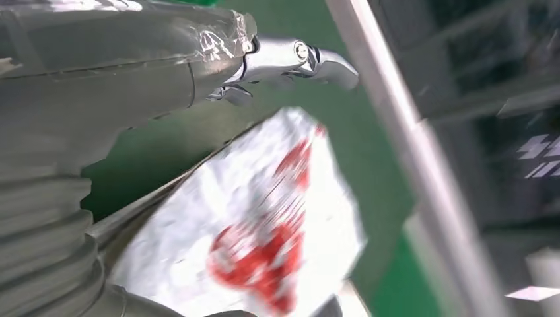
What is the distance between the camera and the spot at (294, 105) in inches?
The spot at (294, 105) has a depth from the camera of 19.6 in.

